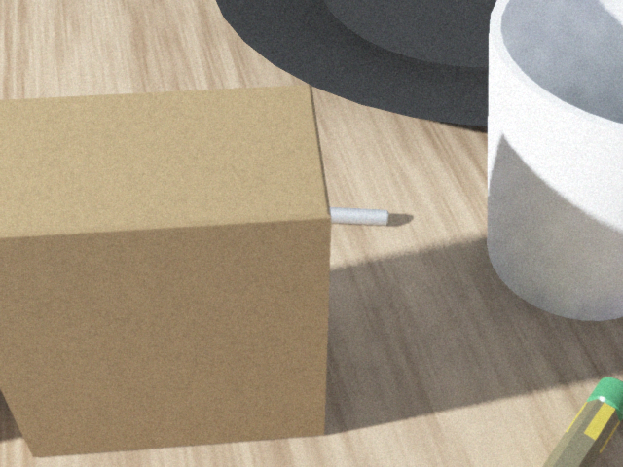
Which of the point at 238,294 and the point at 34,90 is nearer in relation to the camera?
the point at 238,294

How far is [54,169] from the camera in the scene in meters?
0.187

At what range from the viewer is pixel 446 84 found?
1.127 ft

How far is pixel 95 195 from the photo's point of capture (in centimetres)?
18.2

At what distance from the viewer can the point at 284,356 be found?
0.214m

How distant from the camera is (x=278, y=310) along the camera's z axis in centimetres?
20.0

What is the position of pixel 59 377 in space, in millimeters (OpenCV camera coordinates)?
(-63, 36, 212)

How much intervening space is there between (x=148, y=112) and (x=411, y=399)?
0.117m

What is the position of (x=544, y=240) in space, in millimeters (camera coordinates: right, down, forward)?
(69, 2, 251)

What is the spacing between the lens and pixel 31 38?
1.256 ft

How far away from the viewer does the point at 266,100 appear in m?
0.205

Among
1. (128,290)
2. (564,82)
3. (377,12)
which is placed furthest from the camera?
(377,12)

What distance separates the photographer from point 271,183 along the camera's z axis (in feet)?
0.606

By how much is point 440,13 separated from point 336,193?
0.128 m

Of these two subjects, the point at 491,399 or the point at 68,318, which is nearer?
the point at 68,318

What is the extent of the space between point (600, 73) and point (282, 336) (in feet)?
0.490

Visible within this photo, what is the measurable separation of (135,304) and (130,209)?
2.6 cm

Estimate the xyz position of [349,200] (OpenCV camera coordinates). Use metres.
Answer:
(0.014, -0.012, 0.312)

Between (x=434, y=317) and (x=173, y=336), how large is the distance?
102mm

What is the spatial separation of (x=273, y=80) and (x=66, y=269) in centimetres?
19.7

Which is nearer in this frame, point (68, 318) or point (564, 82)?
point (68, 318)

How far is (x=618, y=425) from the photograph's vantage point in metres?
0.248

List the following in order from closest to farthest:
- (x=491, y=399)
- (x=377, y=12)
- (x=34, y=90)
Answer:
(x=491, y=399), (x=34, y=90), (x=377, y=12)
